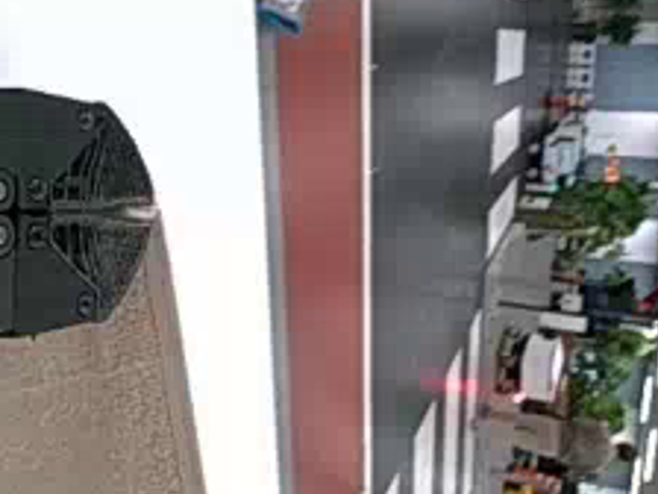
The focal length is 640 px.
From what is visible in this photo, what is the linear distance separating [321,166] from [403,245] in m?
1.357

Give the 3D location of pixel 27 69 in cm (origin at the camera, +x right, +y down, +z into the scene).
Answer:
(-17.0, -10.1, 36.2)

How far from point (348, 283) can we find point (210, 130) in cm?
267.9

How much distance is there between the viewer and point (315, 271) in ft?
9.162

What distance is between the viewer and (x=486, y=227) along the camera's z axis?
6.546 meters

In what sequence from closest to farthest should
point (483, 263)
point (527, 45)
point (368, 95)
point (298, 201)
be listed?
point (298, 201) → point (368, 95) → point (483, 263) → point (527, 45)

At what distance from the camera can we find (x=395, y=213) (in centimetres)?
372.2

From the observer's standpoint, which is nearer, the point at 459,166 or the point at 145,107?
the point at 145,107

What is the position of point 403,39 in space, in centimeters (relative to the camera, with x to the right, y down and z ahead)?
(42.6, -117.4, 352.5)

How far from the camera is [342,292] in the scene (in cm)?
310.7

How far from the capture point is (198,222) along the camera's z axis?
1.717 feet

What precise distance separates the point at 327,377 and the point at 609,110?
12.820 metres

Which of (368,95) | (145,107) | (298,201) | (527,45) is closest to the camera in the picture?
(145,107)

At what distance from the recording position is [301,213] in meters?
2.605

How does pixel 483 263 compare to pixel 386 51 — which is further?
pixel 483 263

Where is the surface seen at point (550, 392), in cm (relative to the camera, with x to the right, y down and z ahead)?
(259.9, 169.7, 740.6)

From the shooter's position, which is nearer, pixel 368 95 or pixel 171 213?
pixel 171 213

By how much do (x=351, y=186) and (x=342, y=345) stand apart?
30.98 inches

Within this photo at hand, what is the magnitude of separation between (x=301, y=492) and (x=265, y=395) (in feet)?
8.023

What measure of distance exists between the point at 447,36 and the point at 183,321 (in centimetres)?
428.1

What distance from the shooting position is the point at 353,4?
2837 mm

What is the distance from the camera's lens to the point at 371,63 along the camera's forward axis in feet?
10.266

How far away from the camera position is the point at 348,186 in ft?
9.964
